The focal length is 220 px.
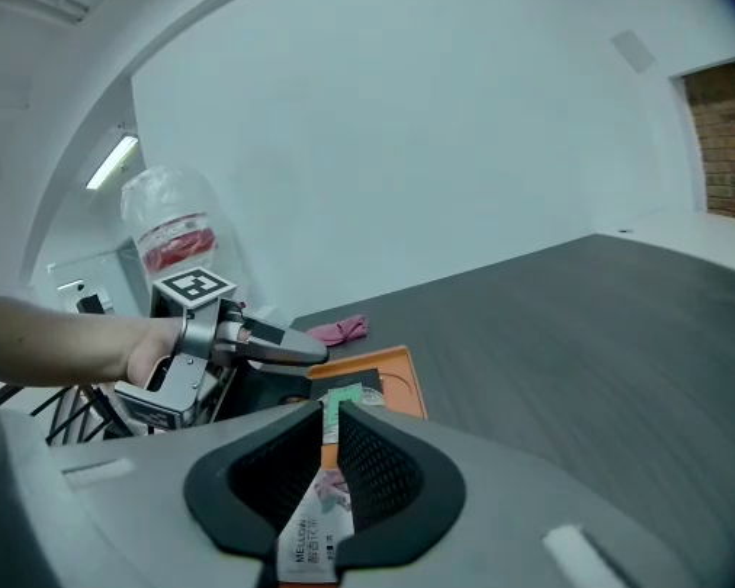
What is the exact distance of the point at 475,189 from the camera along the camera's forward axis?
0.58 m

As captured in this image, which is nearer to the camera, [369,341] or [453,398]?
[453,398]

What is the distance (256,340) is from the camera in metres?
0.17

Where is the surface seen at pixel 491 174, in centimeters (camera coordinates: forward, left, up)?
(56.9, -37.0, 34.5)

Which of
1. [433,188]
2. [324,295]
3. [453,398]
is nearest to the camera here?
[453,398]

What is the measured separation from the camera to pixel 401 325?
48.0cm

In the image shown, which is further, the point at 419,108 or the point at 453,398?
the point at 419,108

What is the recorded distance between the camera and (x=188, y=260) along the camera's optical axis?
0.38 metres

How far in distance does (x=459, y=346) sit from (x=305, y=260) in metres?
0.49

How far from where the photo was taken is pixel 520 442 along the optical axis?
178mm

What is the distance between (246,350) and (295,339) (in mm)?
46

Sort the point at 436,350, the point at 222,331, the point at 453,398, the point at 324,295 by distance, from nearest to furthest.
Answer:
the point at 222,331 < the point at 453,398 < the point at 436,350 < the point at 324,295

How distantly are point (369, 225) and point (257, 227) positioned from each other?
343 mm

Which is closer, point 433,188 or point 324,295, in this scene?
point 433,188

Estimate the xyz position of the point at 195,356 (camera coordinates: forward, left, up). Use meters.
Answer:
(0.135, 0.131, -0.049)

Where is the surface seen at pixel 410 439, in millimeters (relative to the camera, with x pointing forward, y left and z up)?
(69, -16, -51)

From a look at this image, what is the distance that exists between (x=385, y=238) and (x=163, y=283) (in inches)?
21.89

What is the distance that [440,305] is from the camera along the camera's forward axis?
1.683 feet

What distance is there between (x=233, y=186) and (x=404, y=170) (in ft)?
1.70

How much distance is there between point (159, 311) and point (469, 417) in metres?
0.36

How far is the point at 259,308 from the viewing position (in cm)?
62.0

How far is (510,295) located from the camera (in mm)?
450

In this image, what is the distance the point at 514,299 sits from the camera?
430mm
